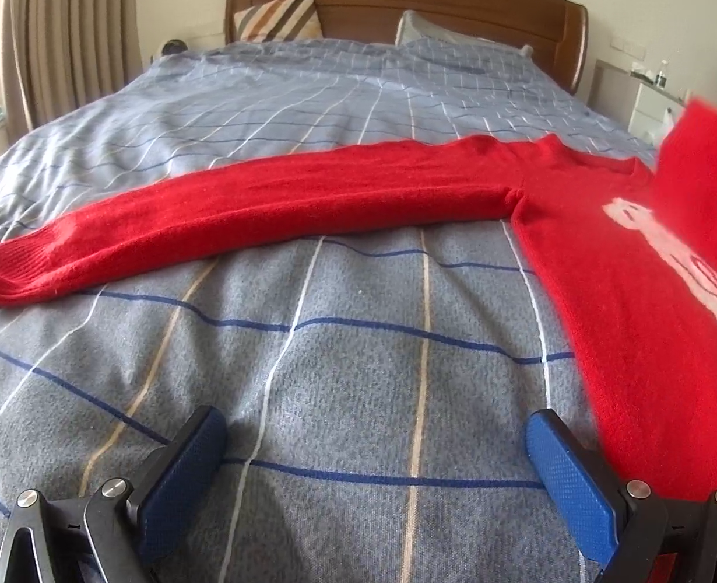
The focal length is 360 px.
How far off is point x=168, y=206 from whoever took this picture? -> Maybe 7.1 in.
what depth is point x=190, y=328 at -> About 4.6 in.
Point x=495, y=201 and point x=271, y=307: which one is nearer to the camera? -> It looks like point x=271, y=307 is nearer.
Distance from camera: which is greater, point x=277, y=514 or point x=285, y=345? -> Point x=285, y=345 lies farther out.
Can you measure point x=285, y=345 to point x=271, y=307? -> 0.8 in
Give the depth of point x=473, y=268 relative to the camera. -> Estimated at 6.1 in.
